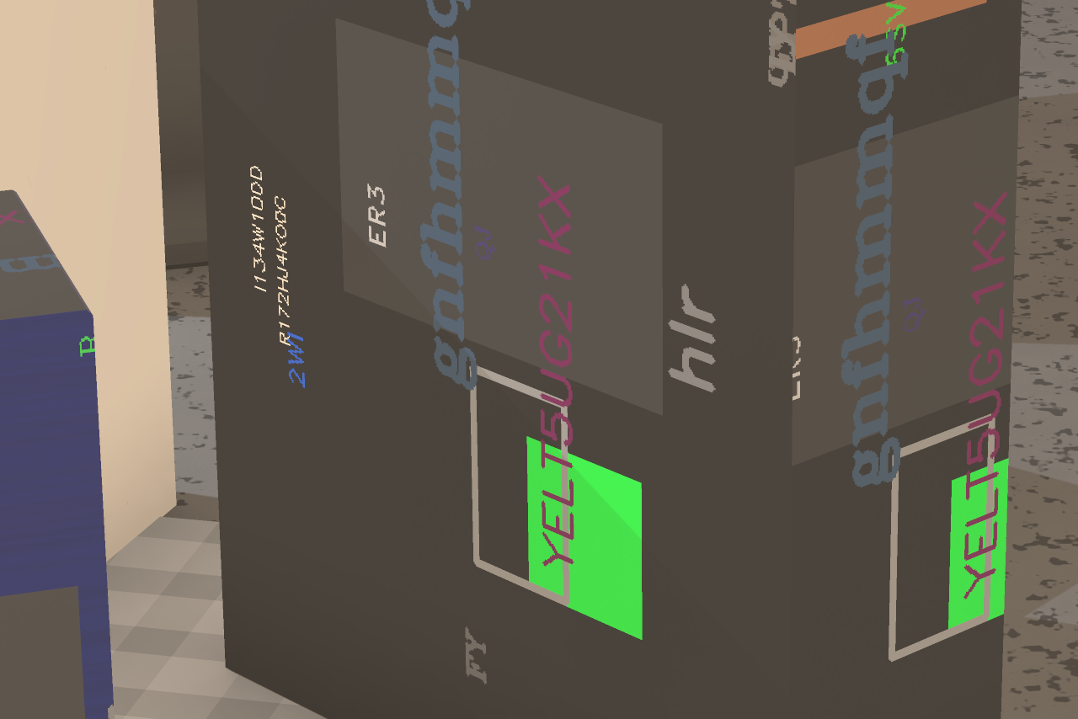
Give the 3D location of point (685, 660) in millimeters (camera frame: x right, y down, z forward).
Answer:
(29, 59, 849)

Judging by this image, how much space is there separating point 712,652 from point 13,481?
0.180 meters

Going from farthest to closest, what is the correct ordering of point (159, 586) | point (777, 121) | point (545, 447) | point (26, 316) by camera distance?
point (159, 586), point (545, 447), point (777, 121), point (26, 316)

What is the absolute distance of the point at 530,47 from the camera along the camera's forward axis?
32.94 inches

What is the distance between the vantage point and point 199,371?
1.141 metres

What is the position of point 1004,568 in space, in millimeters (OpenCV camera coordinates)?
(92, 41, 863)

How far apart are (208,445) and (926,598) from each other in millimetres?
293

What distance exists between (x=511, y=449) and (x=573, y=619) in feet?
0.119

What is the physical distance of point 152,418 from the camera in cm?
104.1

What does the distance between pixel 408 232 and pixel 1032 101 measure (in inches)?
19.73

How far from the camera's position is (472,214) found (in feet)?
2.831

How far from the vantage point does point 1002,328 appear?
84.3 cm

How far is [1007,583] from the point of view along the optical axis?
1.010 m

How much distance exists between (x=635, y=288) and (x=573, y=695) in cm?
9.5

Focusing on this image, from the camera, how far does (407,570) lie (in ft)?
2.984

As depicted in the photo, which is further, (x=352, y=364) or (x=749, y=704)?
(x=352, y=364)

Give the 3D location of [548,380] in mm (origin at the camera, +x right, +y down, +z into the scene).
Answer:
(2, 4, 858)

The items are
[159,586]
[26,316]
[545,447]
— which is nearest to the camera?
[26,316]

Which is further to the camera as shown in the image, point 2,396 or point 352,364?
point 352,364

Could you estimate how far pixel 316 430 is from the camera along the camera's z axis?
0.921 metres

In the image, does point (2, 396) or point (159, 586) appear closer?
point (2, 396)

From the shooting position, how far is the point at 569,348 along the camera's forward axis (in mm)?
851

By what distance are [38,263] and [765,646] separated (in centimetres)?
17.8
